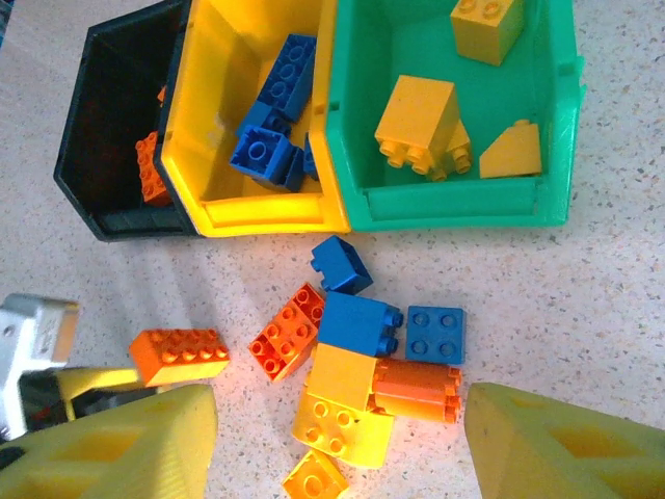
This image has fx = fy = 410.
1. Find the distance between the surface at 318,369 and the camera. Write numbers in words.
ten inches
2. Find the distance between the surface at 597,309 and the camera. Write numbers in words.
nine inches
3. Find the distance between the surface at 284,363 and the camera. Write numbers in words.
eleven inches
